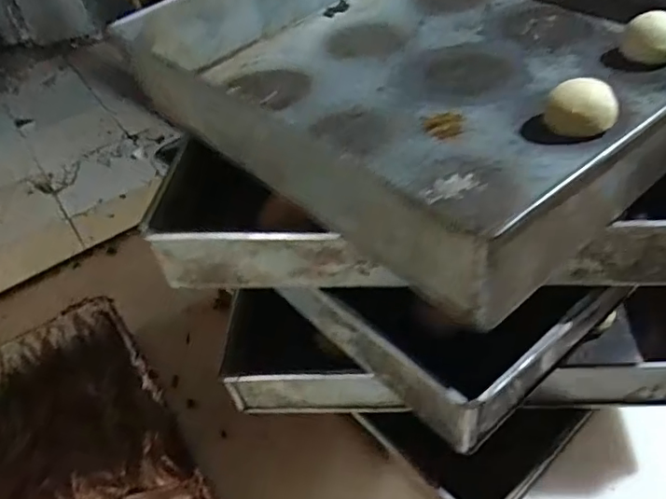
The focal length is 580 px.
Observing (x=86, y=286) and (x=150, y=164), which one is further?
(x=150, y=164)

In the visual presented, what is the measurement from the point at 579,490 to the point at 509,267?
0.321 meters

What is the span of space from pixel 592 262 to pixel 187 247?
267mm

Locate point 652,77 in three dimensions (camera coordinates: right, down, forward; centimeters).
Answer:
(25.3, -13.6, 43.7)

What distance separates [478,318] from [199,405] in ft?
1.300

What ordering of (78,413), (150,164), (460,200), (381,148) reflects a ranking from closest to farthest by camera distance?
(460,200) < (381,148) < (78,413) < (150,164)

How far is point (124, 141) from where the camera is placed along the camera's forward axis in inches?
94.58

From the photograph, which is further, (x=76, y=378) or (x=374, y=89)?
(x=76, y=378)

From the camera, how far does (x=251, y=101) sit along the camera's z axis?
0.506 metres

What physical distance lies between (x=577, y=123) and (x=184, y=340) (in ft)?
1.571

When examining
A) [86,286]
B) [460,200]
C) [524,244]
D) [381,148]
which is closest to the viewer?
[524,244]

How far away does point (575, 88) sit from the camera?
39.7 centimetres

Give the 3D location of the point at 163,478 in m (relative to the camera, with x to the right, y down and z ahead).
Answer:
(-0.132, 0.178, 0.464)

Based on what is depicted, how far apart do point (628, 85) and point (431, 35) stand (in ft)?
0.617

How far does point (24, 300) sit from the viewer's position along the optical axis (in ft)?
2.397

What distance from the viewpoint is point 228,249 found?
0.393 meters

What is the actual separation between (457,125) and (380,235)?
0.160m

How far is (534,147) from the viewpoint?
0.395 meters

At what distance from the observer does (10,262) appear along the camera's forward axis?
2235mm

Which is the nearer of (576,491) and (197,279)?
(197,279)

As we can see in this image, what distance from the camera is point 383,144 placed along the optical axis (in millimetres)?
429

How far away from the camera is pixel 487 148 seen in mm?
406

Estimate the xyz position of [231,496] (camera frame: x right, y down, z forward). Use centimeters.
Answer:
(-8.9, 22.0, 52.6)
